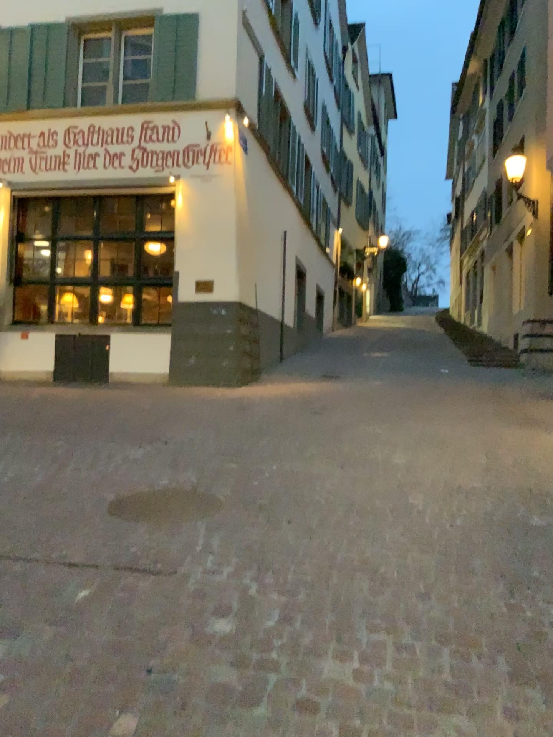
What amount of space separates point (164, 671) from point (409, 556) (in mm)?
1518

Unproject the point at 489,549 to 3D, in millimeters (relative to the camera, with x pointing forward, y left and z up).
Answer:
(3326, -1164, -1030)

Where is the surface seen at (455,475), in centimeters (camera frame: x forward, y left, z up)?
(496, -146, -93)

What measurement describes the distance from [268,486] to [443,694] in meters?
2.36

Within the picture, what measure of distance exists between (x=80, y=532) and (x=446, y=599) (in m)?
1.94

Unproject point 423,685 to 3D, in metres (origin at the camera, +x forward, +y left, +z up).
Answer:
(2.09, -0.51, -1.11)

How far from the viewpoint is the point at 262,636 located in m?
2.36

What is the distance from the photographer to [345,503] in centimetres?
403

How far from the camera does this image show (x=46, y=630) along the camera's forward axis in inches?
92.4

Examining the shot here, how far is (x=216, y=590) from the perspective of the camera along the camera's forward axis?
272 cm

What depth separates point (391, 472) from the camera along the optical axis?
489 cm

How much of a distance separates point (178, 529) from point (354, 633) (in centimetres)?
137

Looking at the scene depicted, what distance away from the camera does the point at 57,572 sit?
9.30 ft

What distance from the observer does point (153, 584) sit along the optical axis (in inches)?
109

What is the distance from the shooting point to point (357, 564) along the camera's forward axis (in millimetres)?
3053

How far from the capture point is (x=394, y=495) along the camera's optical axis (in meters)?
4.30
